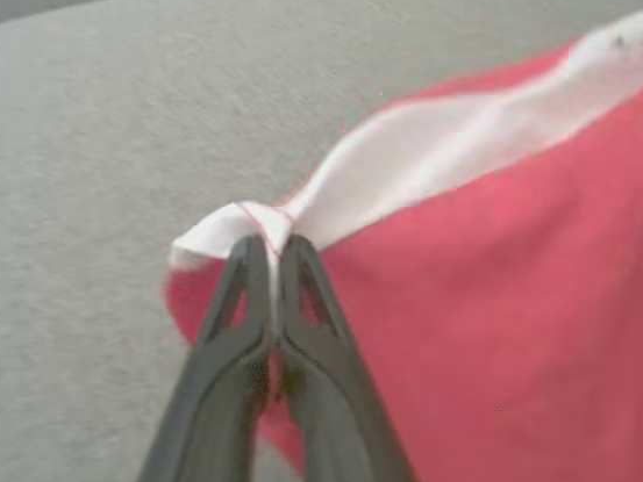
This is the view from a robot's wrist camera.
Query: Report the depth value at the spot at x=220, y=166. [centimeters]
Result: The spot at x=220, y=166 sits about 21.7 centimeters away.
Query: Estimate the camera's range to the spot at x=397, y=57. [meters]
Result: Depth: 0.268 meters.
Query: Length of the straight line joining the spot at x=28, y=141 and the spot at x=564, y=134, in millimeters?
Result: It comes to 201 millimeters.
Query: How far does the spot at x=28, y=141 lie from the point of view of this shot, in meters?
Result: Approximately 0.226 meters.
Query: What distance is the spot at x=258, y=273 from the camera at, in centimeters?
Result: Roughly 9.0 centimeters from the viewpoint.
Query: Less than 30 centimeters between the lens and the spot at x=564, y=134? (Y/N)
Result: Y
